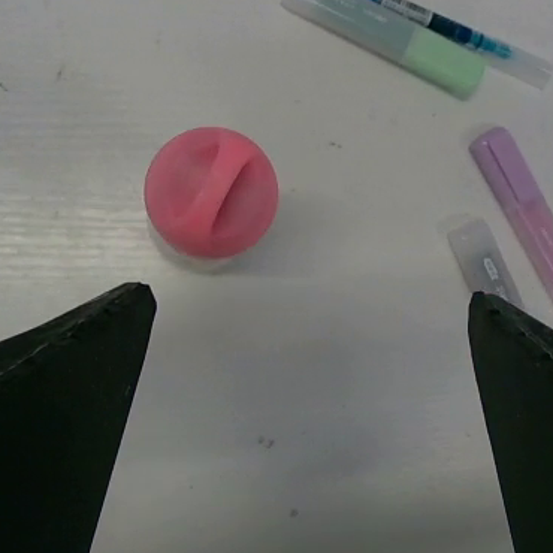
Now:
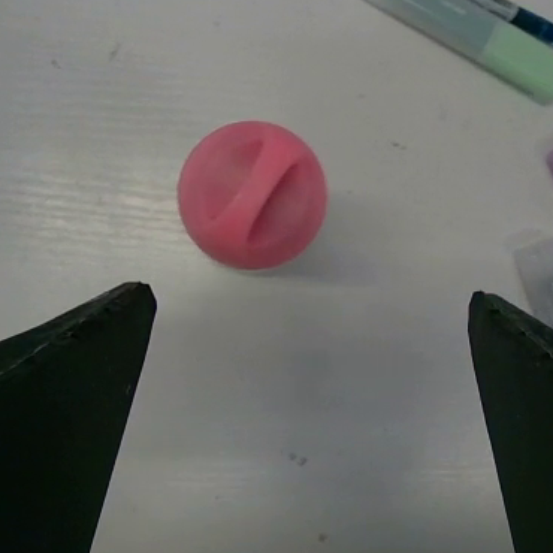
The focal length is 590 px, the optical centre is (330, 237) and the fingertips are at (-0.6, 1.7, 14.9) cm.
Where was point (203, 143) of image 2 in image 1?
[165, 149]
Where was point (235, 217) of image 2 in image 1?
[199, 213]
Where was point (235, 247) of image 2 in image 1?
[200, 240]
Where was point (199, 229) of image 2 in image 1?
[167, 226]
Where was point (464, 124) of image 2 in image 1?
[392, 121]
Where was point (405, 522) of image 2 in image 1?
[368, 492]
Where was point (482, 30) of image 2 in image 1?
[402, 35]
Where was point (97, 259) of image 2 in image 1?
[58, 270]
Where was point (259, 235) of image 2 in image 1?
[221, 228]
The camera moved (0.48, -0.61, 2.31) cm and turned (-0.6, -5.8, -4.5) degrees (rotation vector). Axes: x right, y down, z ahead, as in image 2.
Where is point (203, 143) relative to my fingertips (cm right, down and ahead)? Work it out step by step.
Same point in image 1: (165, 149)
Lens distortion: small
Corrected for the turn = (165, 149) rotated by (0.6, 5.8, 4.5) degrees = (235, 135)
Disparity in x = 235 - 203 = 32 px
Pixels from centre = 235 - 330 = -95 px
Depth = (focal length · move right - pixels from centre · move ahead) / disparity = (590 · 0.48 - (-95) · 2.31) / 32 = (283.2 - (-219.45)) / 32 = 502.65 / 32 = 15.7 cm
Right of the camera = (x - centre x) · depth / focal length = (203 - 330) · 15.7 / 590 = -3.4 cm
Down from the camera = (y - centre y) · depth / focal length = (143 - 237) · 15.7 / 590 = -2.5 cm
From the fingertips = (right, down, depth) - fingertips = (-3.4, -2.5, 15.7) - (-0.6, 1.7, 14.9) = (-2.8, -4.2, 0.8) cm
Would closing now pinch that exact spot? no
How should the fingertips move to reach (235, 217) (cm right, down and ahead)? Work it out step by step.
Same point in image 1: (199, 213)
Lens distortion: small
Corrected for the turn = (199, 213) rotated by (0.6, 5.8, 4.5) degrees = (263, 200)
Disparity in x = 263 - 235 = 28 px
Pixels from centre = 263 - 330 = -67 px
Depth = (focal length · move right - pixels from centre · move ahead) / disparity = (590 · 0.48 - (-67) · 2.31) / 28 = (283.2 - (-154.77)) / 28 = 437.97 / 28 = 15.6 cm
Right of the camera = (x - centre x) · depth / focal length = (235 - 330) · 15.6 / 590 = -2.5 cm
Down from the camera = (y - centre y) · depth / focal length = (217 - 237) · 15.6 / 590 = -0.5 cm
From the fingertips = (right, down, depth) - fingertips = (-2.5, -0.5, 15.6) - (-0.6, 1.7, 14.9) = (-1.9, -2.2, 0.7) cm
Would closing now pinch that exact spot? no
